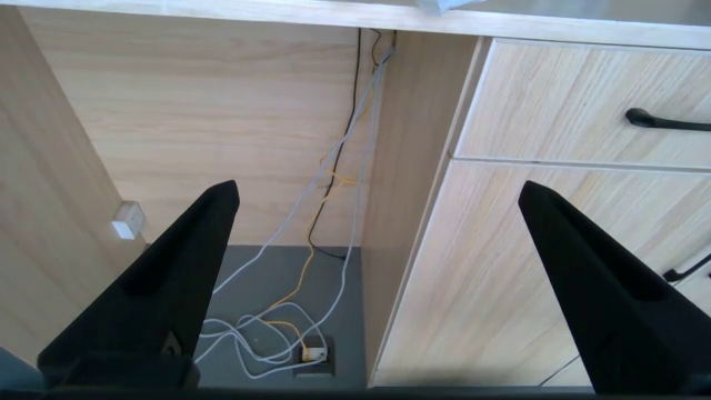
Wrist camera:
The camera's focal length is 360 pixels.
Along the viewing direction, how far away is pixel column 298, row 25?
0.718 metres
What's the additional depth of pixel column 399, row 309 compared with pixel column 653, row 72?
0.296 metres
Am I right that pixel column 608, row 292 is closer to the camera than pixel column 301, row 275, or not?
yes
